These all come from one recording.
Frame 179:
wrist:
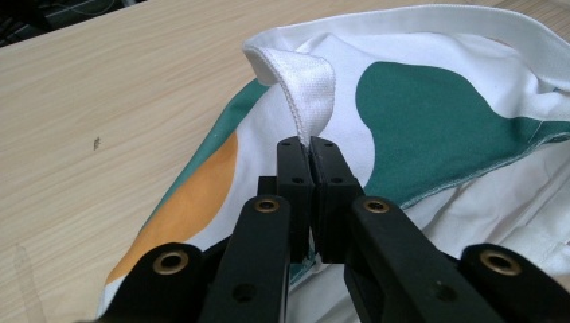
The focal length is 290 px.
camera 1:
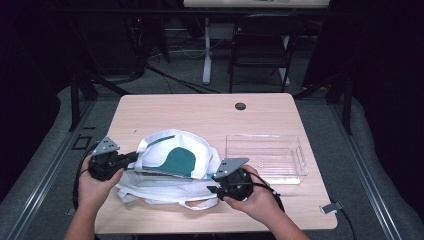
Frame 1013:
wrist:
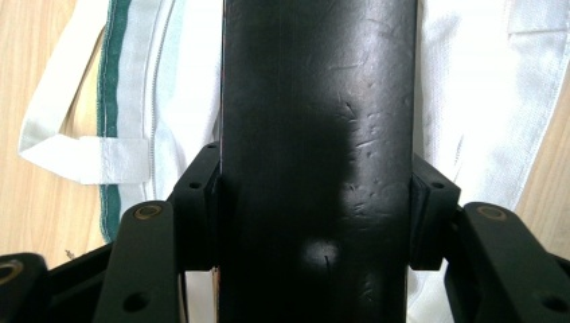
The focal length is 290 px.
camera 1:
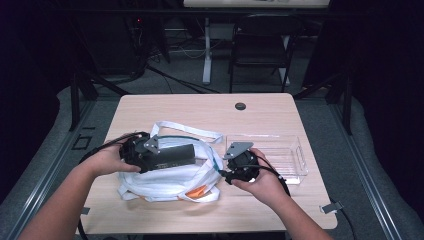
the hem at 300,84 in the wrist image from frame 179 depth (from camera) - 116 millimetres.
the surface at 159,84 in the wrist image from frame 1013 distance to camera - 177 millimetres.
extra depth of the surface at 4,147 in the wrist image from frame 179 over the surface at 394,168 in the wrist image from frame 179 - 106 millimetres.
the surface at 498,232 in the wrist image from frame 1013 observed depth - 64 millimetres.
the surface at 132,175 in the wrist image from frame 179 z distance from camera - 266 millimetres.
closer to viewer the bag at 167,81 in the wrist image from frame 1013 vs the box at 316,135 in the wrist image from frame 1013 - The box.
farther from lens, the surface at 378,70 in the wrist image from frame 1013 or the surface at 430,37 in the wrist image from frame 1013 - The surface at 430,37 in the wrist image from frame 1013.
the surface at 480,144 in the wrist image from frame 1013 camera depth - 153 millimetres.
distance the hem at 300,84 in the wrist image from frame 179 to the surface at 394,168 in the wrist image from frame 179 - 92 millimetres.
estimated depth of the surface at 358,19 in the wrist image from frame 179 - 238 millimetres.
